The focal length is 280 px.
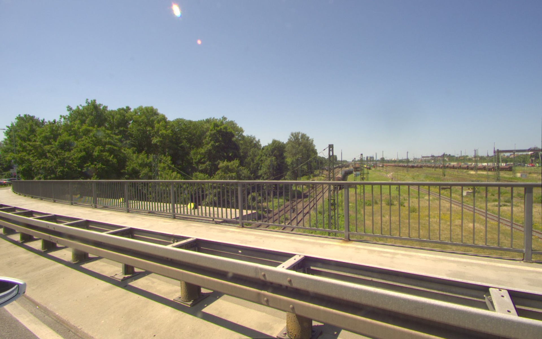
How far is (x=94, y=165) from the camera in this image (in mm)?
40039

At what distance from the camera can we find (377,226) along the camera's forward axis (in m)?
42.2

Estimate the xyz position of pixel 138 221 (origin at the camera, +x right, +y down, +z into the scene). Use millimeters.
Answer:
(-3494, 1178, 7274)

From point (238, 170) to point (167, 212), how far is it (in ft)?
148

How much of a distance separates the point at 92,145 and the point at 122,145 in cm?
1026

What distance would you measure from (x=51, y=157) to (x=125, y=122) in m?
25.4

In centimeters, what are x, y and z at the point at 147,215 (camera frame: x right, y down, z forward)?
(-355, 114, 793)

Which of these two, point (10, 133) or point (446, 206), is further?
point (446, 206)

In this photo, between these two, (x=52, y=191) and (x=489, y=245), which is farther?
(x=489, y=245)

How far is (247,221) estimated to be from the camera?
729 cm

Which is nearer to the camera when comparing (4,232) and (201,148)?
(4,232)

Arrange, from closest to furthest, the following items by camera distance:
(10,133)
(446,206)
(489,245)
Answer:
1. (489,245)
2. (10,133)
3. (446,206)

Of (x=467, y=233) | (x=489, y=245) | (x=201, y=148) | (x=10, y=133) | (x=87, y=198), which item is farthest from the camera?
(x=201, y=148)

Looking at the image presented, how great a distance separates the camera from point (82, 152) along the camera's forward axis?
39918 millimetres

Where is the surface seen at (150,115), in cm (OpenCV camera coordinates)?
(-2806, -1323, 6414)

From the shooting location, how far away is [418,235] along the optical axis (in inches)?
1412

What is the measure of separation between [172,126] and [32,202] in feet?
193

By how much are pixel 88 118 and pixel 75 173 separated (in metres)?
24.8

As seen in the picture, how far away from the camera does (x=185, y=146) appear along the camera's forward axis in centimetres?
7091

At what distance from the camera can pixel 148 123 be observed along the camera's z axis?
67.1 metres

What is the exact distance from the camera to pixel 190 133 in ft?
241

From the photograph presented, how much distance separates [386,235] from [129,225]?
118ft

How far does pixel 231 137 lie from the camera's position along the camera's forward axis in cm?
7210
